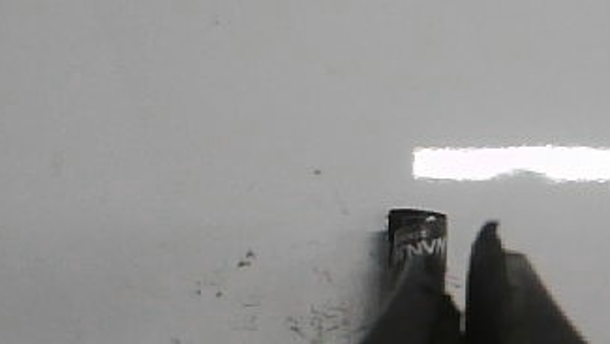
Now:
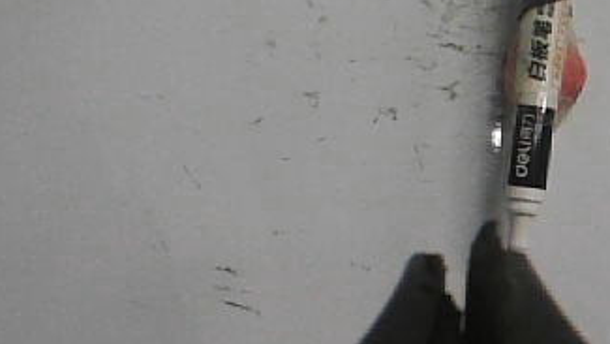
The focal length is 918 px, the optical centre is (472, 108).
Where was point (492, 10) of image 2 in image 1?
[362, 329]
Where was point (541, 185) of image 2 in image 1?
out of view
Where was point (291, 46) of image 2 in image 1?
out of view
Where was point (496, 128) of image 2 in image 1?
out of view
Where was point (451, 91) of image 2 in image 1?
out of view
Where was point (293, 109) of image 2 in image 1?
out of view
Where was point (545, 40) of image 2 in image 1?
out of view
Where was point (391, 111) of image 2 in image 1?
out of view
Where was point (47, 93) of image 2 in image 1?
out of view
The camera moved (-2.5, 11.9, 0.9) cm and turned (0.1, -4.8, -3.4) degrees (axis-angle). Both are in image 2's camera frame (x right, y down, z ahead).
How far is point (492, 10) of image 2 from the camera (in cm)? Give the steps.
In image 1: (362, 329)
Lens distortion: small
Without the rotation = (362, 329) rotated by (-0.1, 4.8, 3.4) degrees = (427, 325)
Parallax in y = 325 − 10 = 315 px
Pixels from centre = 325 − 108 = 217 px
Depth = (focal length × move down − pixels from centre × move ahead) / parallax = (918 × 11.9 − 217 × 0.9) / 315 = (10924.2 − 195.3) / 315 = 10728.9 / 315 = 34.1 cm
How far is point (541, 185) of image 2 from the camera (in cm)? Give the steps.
In image 1: out of view, so can't triangulate
Depth by eye ≈ 32.0 cm
